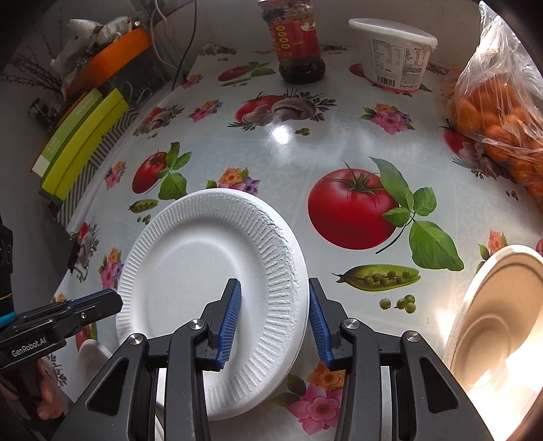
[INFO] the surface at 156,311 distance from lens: 0.142 m
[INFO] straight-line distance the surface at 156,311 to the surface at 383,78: 0.355 m
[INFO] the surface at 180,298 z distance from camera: 0.142 m
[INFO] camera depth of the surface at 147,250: 0.166 m
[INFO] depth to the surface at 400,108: 0.176 m
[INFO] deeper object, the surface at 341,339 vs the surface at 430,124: The surface at 430,124
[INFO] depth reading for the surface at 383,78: 0.185 m
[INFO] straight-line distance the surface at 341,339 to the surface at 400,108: 0.243 m
